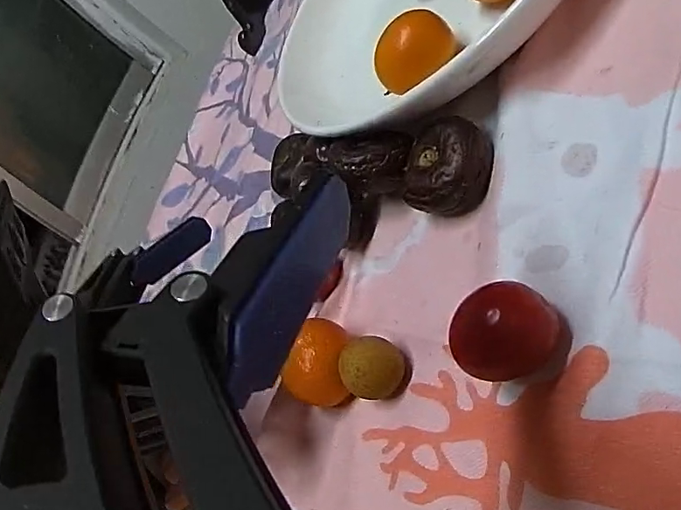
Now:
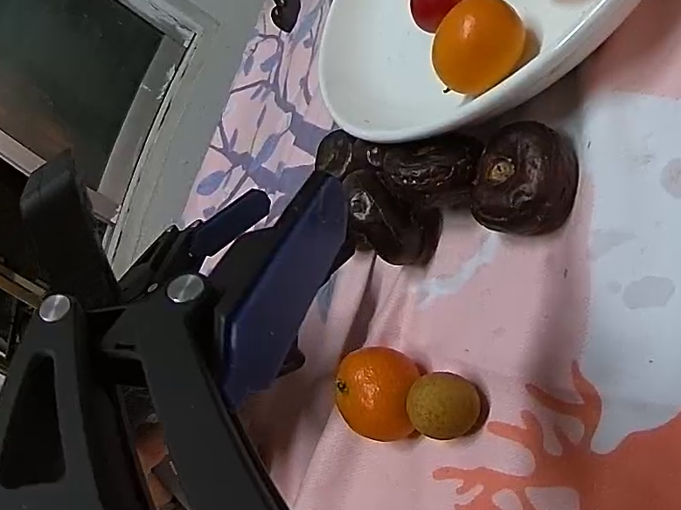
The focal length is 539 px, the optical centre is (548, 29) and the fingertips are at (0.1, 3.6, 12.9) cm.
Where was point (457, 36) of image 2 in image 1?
[395, 44]
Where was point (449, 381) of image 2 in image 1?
[376, 343]
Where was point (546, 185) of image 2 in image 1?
[464, 168]
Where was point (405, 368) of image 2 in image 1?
[339, 336]
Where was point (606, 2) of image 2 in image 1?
[516, 10]
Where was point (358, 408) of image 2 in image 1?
[296, 371]
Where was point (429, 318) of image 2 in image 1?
[366, 295]
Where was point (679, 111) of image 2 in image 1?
[580, 104]
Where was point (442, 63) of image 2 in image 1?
[382, 68]
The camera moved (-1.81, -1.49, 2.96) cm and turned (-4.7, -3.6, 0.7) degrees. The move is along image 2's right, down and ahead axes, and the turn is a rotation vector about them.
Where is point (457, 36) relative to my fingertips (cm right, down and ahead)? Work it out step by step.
Match in image 1: (395, 44)
Lens distortion: small
With the camera's turn undone = (395, 44) rotated by (4.7, 3.6, -0.7) degrees = (431, 1)
Parallax in y = 1 - 36 = -35 px
Pixels from centre = 1 - 29 = -28 px
Depth = (focal length × move down - pixels from centre × move ahead) / parallax = (539 × (-1.49) - (-28) × 2.96) / (-35) = (-803.11 - (-82.88)) / (-35) = -720.23 / (-35) = 20.6 cm
Right of the camera = (x - centre x) × depth / focal length = (457 - 548) × 20.6 / 539 = -3.5 cm
Down from the camera = (y - centre y) × depth / focal length = (36 - 29) × 20.6 / 539 = 0.3 cm
From the fingertips = (right, down, depth) - fingertips = (-3.5, 0.3, 20.6) - (0.1, 3.6, 12.9) = (-3.6, -3.3, 7.7) cm
Between the fingers? no
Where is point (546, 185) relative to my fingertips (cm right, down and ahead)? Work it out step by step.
Match in image 1: (464, 168)
Lens distortion: small
With the camera's turn undone = (464, 168) rotated by (4.7, 3.6, -0.7) degrees = (501, 122)
Parallax in y = 122 - 185 = -63 px
Pixels from centre = 122 - 29 = 93 px
Depth = (focal length × move down - pixels from centre × move ahead) / parallax = (539 × (-1.49) - 93 × 2.96) / (-63) = (-803.11 - 275.28) / (-63) = -1078.39 / (-63) = 17.1 cm
Right of the camera ≈ -0.1 cm
Down from the camera ≈ 5.1 cm
From the fingertips = (right, down, depth) - fingertips = (-0.1, 5.1, 17.1) - (0.1, 3.6, 12.9) = (-0.2, 1.5, 4.2) cm
Between the fingers? no
